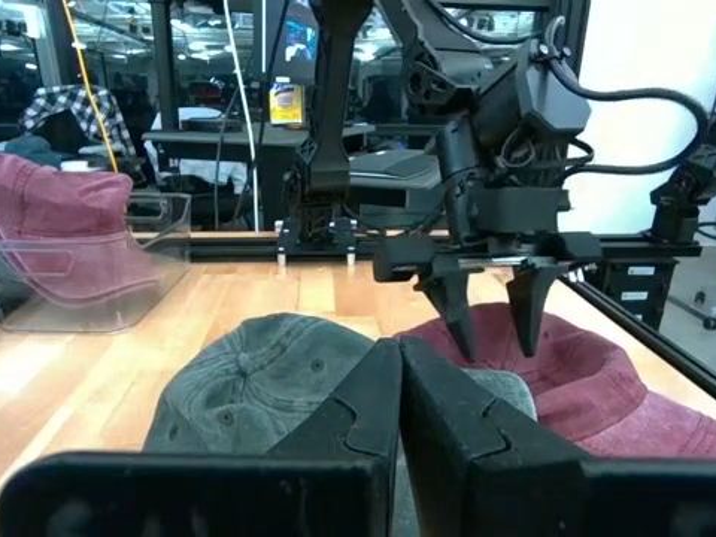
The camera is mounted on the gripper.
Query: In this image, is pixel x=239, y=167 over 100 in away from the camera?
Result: no
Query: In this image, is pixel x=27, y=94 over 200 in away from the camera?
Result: no
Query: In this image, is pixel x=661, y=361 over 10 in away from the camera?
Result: yes
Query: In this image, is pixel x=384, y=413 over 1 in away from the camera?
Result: yes
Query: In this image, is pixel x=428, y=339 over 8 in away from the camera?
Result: yes
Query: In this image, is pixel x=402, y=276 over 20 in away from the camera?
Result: no
